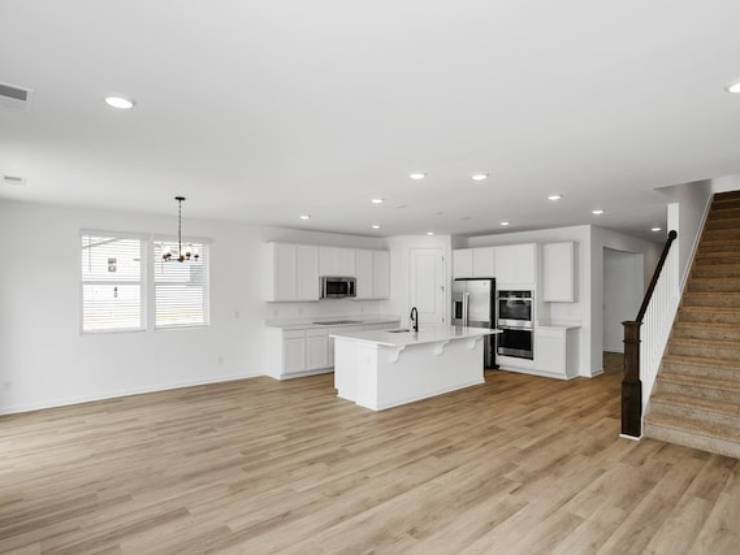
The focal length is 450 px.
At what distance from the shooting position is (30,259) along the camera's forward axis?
535 centimetres

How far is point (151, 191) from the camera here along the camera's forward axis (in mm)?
4716

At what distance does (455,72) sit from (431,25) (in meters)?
0.42

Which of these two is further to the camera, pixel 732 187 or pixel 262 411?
pixel 732 187

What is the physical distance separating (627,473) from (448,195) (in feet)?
9.99

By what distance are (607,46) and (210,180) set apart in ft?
11.2

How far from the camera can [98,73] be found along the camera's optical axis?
209 centimetres

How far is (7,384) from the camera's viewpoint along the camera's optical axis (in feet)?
17.1

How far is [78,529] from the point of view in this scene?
9.01ft

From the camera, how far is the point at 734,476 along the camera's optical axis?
3498 millimetres

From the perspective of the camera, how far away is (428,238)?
864 centimetres

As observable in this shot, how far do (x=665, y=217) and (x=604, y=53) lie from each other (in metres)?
5.58

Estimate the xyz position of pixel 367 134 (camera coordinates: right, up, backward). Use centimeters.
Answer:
(-2, 95, -297)

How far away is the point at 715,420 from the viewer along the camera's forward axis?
415 cm

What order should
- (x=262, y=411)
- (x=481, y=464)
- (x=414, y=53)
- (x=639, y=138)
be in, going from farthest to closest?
(x=262, y=411)
(x=481, y=464)
(x=639, y=138)
(x=414, y=53)

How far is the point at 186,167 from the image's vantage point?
3764mm

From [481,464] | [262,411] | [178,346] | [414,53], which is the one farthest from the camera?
[178,346]

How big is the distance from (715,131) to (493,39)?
2.12m

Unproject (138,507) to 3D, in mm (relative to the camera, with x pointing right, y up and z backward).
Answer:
(-1574, -1564, -3009)

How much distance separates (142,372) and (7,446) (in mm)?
2029

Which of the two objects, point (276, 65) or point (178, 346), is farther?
point (178, 346)

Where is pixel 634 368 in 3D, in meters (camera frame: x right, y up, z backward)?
(2.59, -0.90, -4.44)

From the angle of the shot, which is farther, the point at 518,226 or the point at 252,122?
the point at 518,226
